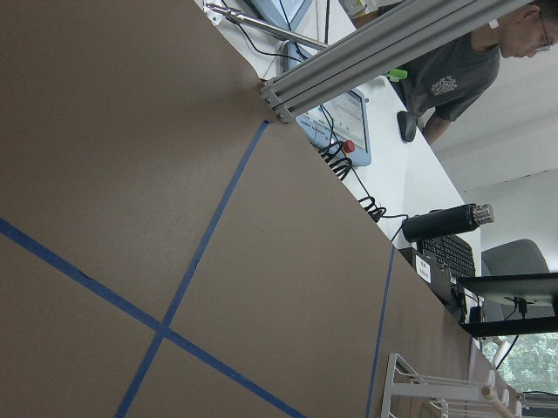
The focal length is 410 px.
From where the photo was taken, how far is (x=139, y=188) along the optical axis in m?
0.43

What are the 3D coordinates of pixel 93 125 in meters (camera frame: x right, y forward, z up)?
(-0.187, 0.408, 0.086)

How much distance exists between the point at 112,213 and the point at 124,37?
0.689ft

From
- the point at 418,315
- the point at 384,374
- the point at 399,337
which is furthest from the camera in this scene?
the point at 418,315

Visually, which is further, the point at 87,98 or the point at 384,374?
the point at 384,374

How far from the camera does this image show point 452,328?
966mm

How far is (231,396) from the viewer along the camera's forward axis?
45.5cm

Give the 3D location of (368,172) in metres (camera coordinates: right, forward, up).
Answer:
(0.232, 1.057, 0.100)

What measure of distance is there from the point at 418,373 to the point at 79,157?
0.71m

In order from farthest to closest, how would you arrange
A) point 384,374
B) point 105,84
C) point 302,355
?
point 384,374 → point 302,355 → point 105,84

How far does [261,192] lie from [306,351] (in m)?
0.23

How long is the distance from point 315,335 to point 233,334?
157 millimetres

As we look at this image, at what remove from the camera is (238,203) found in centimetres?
53.3

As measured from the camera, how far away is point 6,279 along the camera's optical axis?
321 millimetres

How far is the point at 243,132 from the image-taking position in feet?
1.88

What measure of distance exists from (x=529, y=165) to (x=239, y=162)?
6.870 feet

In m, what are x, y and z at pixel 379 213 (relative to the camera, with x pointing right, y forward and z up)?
(0.222, 0.899, -0.006)

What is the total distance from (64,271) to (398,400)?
60.1cm

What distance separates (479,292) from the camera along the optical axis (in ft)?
3.44

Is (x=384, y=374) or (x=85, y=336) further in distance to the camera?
(x=384, y=374)

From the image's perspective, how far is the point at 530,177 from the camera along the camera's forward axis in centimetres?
208.8

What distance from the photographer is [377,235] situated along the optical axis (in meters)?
0.80

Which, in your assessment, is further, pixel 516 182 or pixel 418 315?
pixel 516 182
